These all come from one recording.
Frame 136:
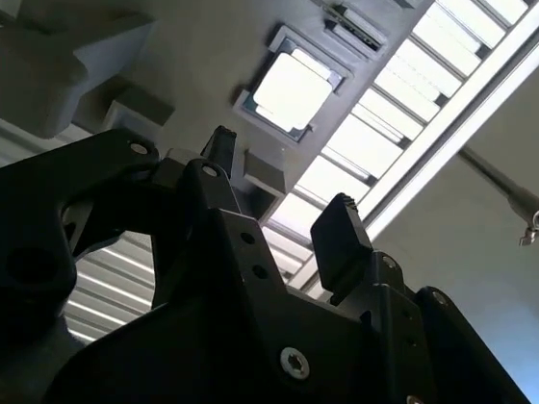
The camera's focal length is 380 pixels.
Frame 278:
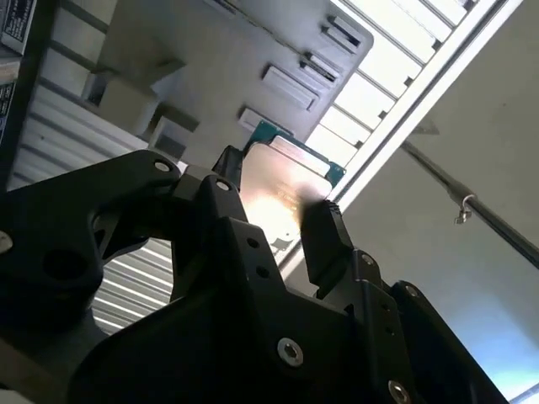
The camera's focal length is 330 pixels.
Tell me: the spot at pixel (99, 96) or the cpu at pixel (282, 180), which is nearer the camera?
the cpu at pixel (282, 180)
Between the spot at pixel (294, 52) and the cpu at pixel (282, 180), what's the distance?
approximately 8.6in
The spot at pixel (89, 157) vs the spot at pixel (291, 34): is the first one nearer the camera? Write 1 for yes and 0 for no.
0
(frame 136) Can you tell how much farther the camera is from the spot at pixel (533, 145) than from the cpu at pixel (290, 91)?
approximately 37.6in
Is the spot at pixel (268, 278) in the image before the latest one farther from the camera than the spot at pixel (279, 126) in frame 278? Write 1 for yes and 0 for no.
0
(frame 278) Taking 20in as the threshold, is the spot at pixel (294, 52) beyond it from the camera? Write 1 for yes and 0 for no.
0
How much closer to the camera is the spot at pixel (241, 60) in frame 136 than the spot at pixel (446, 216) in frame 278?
46.1in
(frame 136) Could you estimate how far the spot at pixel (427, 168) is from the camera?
approximately 12.0in
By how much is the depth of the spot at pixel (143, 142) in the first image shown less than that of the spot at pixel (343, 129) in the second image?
10.0in
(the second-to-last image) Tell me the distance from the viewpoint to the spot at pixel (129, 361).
approximately 2.4in
